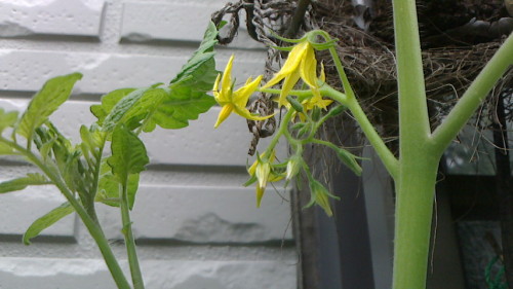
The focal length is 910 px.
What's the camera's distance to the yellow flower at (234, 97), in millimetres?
361 millimetres

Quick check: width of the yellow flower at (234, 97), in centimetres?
2.3 centimetres

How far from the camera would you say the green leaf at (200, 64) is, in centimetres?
34.4 centimetres

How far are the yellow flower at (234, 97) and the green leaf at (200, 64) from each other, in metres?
0.024 metres

